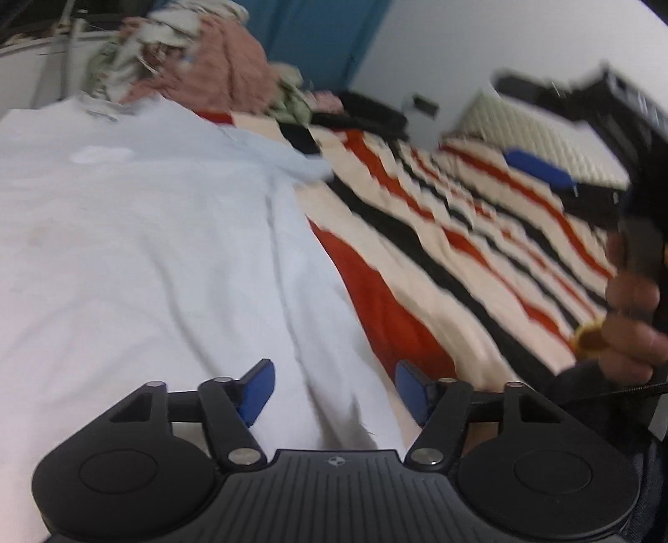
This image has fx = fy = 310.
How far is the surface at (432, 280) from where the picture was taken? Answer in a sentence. It's about 41 centimeters away.
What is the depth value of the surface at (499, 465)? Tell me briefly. About 5 centimeters from the camera.
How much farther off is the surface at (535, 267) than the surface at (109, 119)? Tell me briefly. Looks like 31 centimeters.
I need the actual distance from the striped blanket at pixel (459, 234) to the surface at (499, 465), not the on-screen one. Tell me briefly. Roughly 62 centimeters.
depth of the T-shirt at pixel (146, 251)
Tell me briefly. Roughly 23 centimeters from the viewpoint.
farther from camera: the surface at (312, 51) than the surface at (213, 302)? yes
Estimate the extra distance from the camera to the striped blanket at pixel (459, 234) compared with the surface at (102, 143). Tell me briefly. Estimated 29 centimeters.
